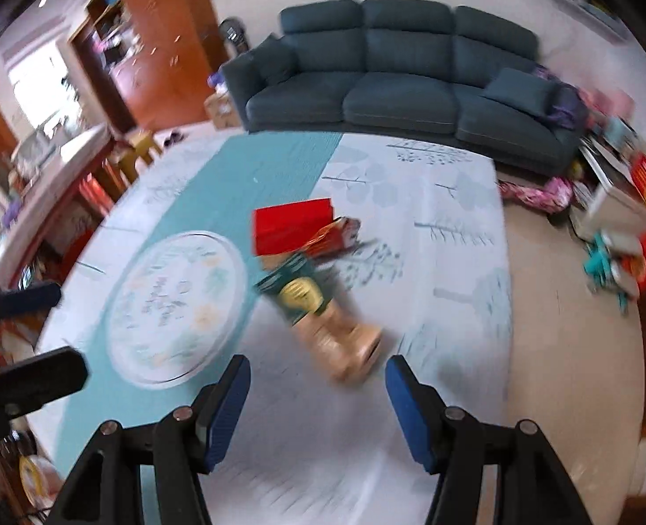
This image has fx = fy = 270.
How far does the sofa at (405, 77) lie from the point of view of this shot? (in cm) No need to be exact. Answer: Approximately 129 centimeters
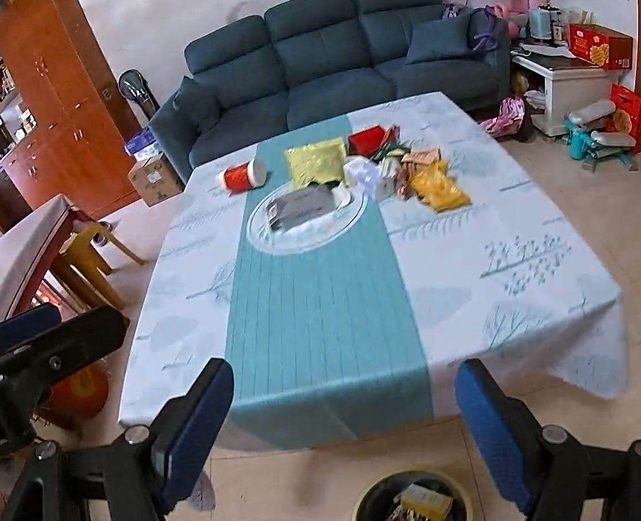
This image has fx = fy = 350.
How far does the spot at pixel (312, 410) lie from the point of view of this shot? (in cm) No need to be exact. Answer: Approximately 36 centimeters
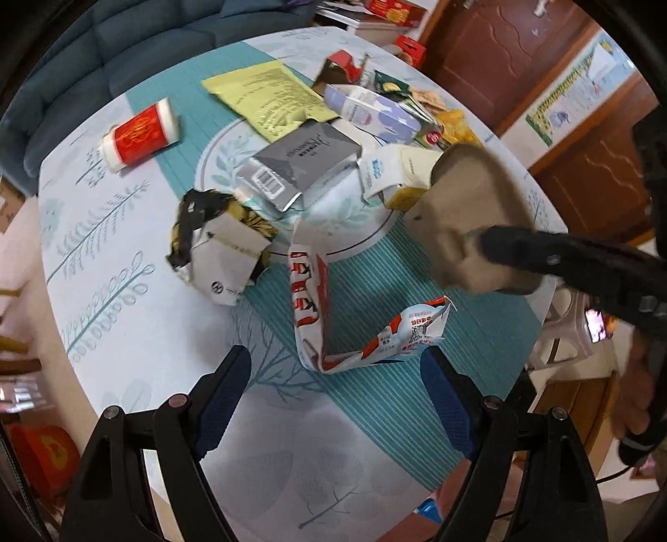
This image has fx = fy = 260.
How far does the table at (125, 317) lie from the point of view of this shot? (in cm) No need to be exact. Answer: Approximately 16 centimeters
